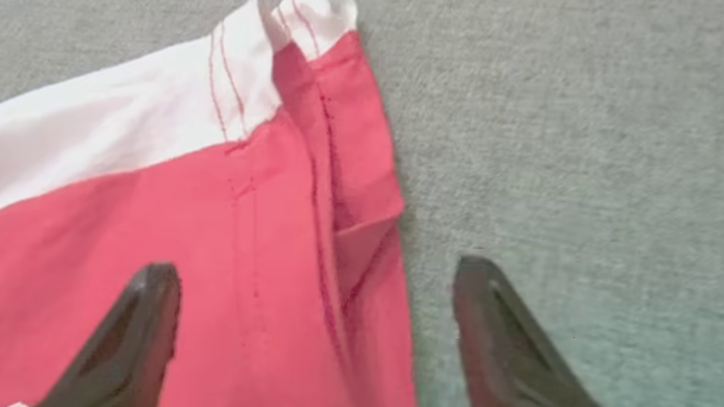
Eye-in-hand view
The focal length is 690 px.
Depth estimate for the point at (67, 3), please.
About 22.6 cm.

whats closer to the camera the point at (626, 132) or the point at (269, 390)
The point at (269, 390).

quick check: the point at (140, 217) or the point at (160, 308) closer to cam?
The point at (160, 308).

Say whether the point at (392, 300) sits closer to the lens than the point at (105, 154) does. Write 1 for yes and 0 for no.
1

